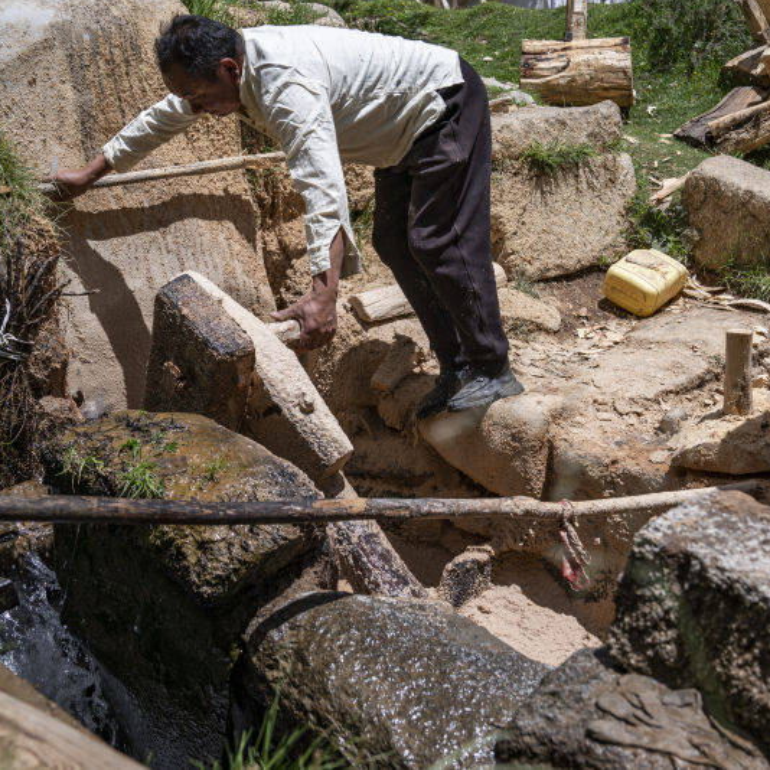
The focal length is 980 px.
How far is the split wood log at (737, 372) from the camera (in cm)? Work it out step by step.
Edges: (738, 330), (737, 415)
Actual span ~ 38.5 cm
Apparent span = sqrt((738 - 737)**2 + (415 - 330)**2) = 85 px
Distance = focal length * actual span / apparent span = 980 * 38.5 / 85 = 443.9 cm
